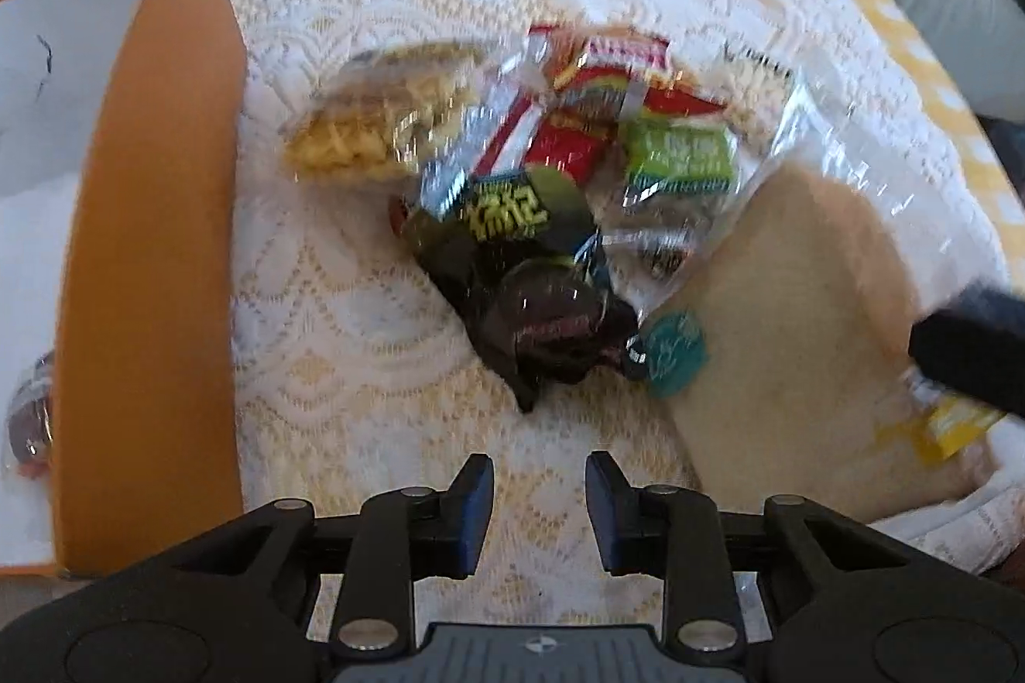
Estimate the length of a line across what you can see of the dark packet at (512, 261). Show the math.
Actual span: about 8.4 cm
Opposite edges: (477, 180), (566, 383)
Span in pixels = sqrt((566 - 477)^2 + (383 - 180)^2) = 222 px
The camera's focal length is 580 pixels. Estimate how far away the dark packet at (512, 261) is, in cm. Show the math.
Depth = focal length * actual span / span in pixels = 580 * 8.4 / 222 = 21.9 cm
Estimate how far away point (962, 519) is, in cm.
22.4
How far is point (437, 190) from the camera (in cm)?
21.5
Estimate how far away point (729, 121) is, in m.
0.288
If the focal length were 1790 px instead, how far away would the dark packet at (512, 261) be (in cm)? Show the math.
Depth = focal length * actual span / span in pixels = 1790 * 8.4 / 222 = 67.7 cm
